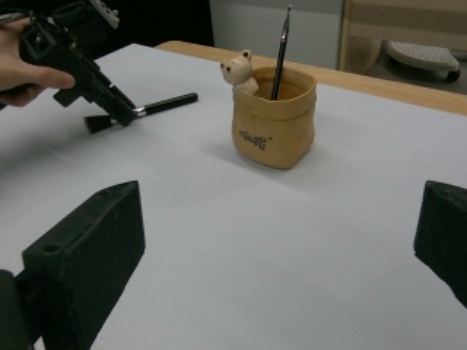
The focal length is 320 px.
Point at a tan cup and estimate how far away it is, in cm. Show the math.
Location: (273, 131)
Edges: (234, 115), (313, 120)
Span in the image = √((313 − 234)² + (120 − 115)²) = 79 px
Physical span ≈ 7.4 cm
Depth = focal length × physical span / span in the image = 320 × 7.4 / 79 = 30.0 cm
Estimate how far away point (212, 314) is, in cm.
21.1
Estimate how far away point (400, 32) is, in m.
1.31
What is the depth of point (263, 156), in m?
0.31
